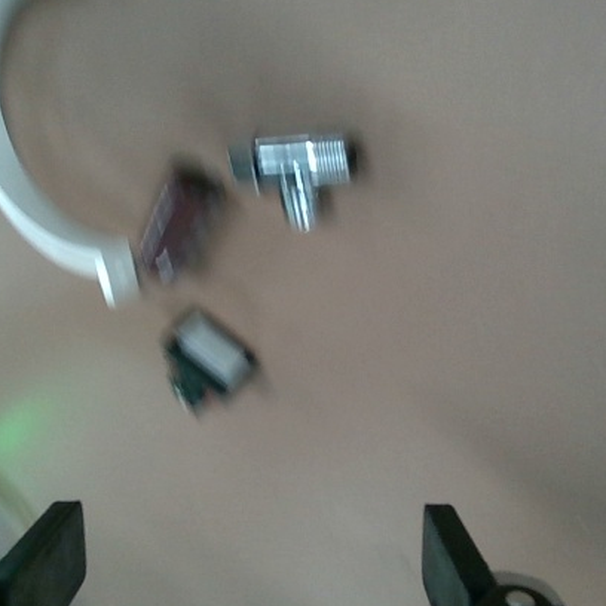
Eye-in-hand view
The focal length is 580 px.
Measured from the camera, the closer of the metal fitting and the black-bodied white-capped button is the metal fitting.
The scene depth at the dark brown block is 12 inches.
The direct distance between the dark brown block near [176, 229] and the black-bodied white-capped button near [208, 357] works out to 3 inches.
